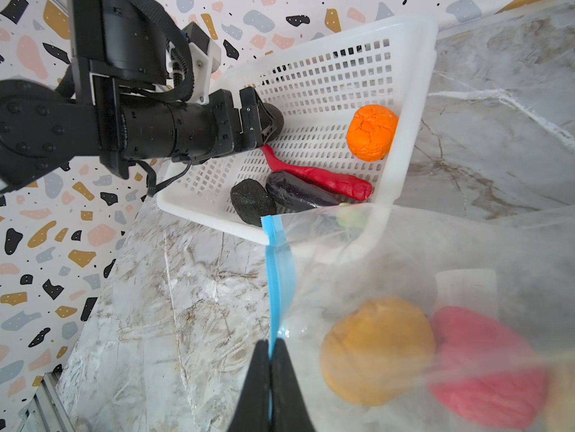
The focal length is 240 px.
Can you tell if pixel (x=216, y=375) is closer to the camera than pixel (x=6, y=173)? Yes or no? Answer: No
depth of pixel (x=361, y=31)
A rough figure will do. Answer: 29 centimeters
How far back from pixel (x=531, y=179) is pixel (x=228, y=310) along the optical axis? A rough figure will do. Answer: 11 centimeters
Identify the one closer to the camera: pixel (x=169, y=153) or pixel (x=268, y=150). Answer: Pixel (x=169, y=153)
